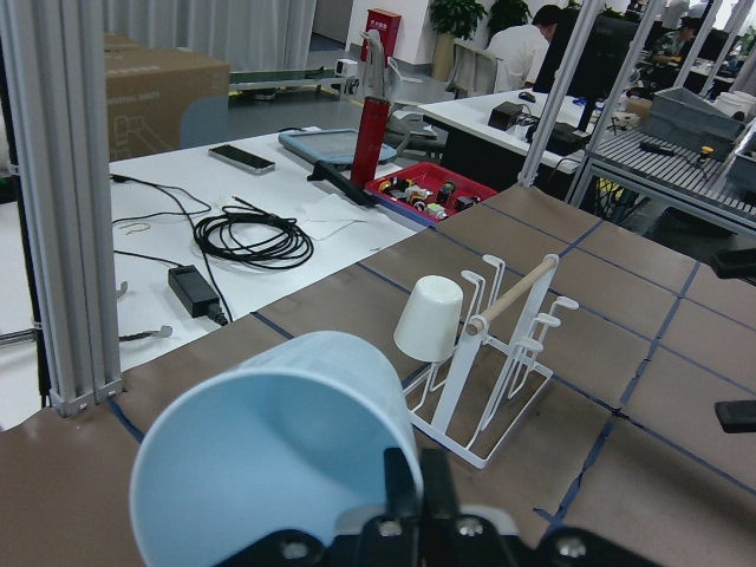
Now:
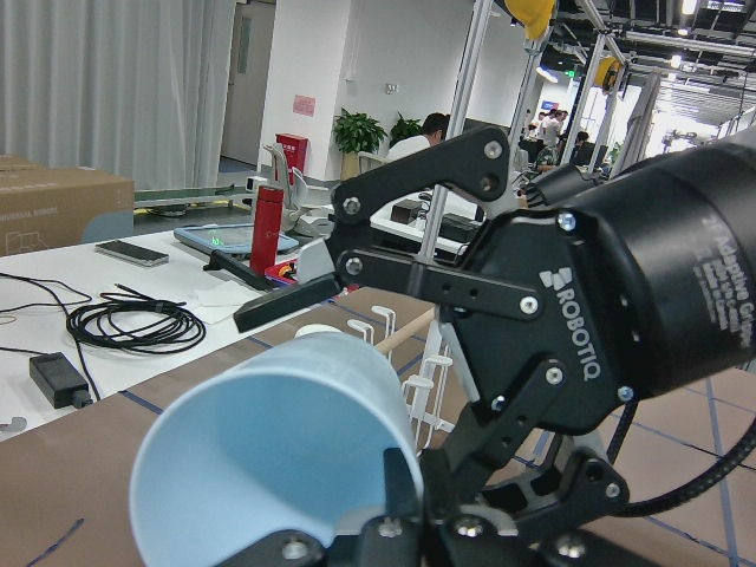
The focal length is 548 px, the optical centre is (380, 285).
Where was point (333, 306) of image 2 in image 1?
[437, 234]
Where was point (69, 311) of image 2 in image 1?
[193, 221]
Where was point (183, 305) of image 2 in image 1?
[293, 221]
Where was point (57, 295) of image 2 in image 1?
[181, 204]
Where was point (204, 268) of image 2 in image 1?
[308, 178]
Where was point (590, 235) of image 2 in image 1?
moved
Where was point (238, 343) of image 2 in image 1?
[347, 268]
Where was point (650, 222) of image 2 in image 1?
out of view
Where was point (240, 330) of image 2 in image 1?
moved
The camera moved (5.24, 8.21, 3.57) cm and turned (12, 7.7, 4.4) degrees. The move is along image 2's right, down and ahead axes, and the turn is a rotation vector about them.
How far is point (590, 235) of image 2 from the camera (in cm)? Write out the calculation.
In image 1: it moved, so can't triangulate
Depth by eye ≈ 17.6 cm
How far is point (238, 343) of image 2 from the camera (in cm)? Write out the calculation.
In image 1: (347, 268)
Lens distortion: small
With the camera's turn undone = (347, 268) rotated by (-12, -7.7, -4.4) degrees = (274, 390)
Parallax in y = 390 − 343 = 47 px
Pixels from centre = 390 − 285 = 105 px
Depth = (focal length × move down − pixels from centre × move ahead) ÷ parallax = (548 × 8.21 − 105 × 3.57) ÷ 47 = (4499.08 − 374.85) ÷ 47 = 4124.23 ÷ 47 = 87.7 cm
